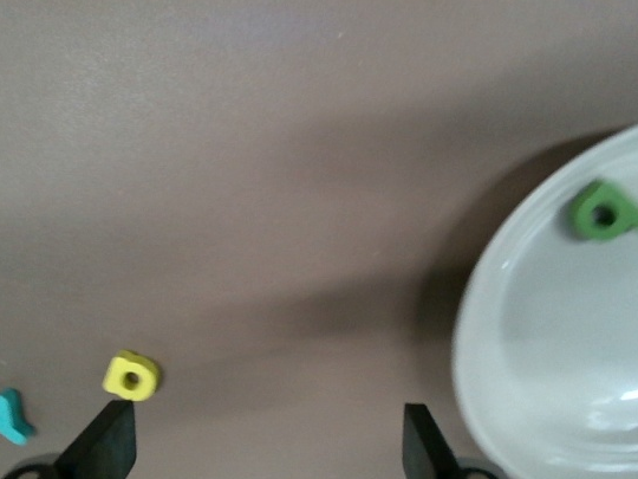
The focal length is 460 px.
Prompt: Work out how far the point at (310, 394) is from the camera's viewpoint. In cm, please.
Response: approx. 24.5 centimetres

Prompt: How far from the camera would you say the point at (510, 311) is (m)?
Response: approx. 0.218 metres

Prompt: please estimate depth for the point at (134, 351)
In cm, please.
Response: approx. 23.9 centimetres

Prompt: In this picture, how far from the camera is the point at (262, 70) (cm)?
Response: approx. 19.7 centimetres

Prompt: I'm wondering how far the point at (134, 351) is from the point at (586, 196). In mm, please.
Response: approx. 231 millimetres

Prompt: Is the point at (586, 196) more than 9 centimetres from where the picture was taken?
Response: yes

